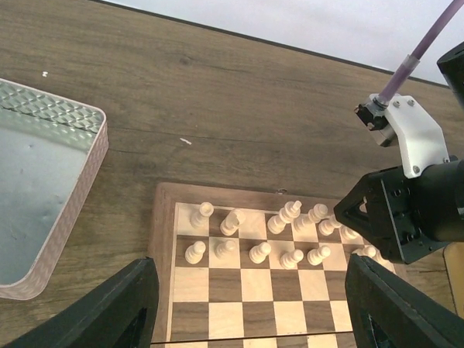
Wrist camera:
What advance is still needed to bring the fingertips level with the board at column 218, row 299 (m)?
Roughly 0.120 meters
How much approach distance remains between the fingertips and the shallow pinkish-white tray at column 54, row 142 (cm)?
Roughly 22.3 centimeters
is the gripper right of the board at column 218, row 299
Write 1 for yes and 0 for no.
1
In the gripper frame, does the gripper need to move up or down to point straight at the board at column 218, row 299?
Down
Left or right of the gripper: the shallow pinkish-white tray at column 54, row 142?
Left
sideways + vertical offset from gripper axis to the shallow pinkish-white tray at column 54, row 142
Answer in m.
0.206 meters to the left; 0.039 meters down
